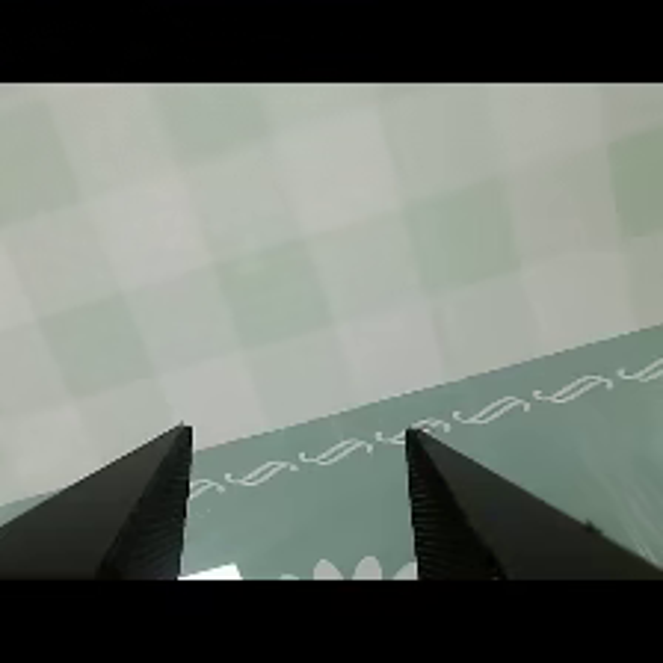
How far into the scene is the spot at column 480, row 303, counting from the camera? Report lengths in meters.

0.287 meters

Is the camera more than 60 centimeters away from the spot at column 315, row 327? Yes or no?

No

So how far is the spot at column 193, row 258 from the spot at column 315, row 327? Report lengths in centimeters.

5.6 centimeters

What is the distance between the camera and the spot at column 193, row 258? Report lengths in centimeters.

28.3 centimeters

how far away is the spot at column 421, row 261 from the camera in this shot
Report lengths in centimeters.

28.1 centimeters

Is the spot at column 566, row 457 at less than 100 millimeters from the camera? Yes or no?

No

